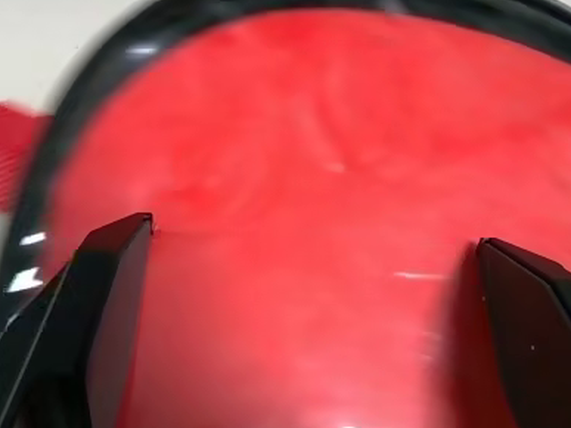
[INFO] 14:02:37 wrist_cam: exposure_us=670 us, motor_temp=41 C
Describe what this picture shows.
A close-up of a shiny red surface with a curved black rim, with two dark gripper fingers at the lower left and right and a pale surface in the top left corner.

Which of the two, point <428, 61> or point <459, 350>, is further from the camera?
The more distant is point <428, 61>.

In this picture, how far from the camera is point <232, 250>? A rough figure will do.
It's roughly 6 inches from the lens.

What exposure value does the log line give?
670 us

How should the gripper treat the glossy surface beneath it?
Gently, without scraping it with the fingertips.

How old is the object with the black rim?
Can't tell from the photo.

